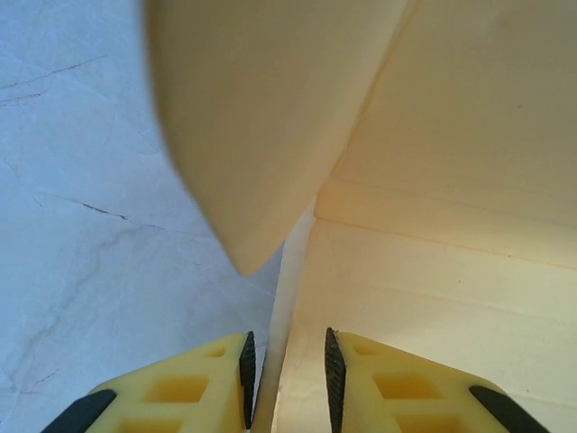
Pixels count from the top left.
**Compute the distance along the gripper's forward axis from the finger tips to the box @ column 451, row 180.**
5.9 centimetres.

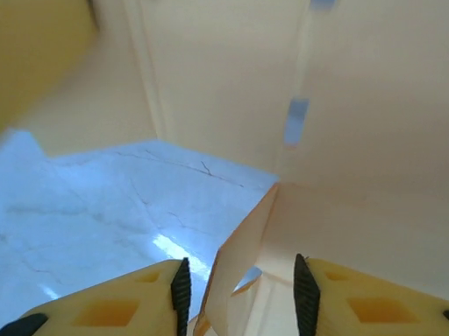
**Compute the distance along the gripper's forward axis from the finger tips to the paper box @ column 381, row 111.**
5.6 centimetres.

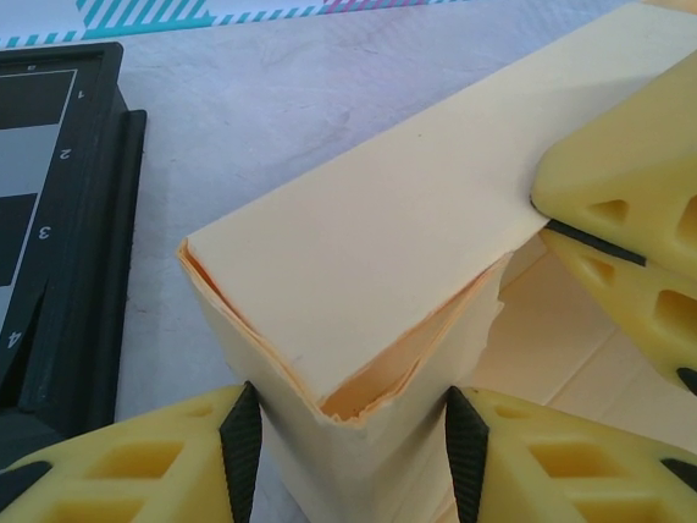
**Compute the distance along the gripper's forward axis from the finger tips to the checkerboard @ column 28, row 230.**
7.4 centimetres.

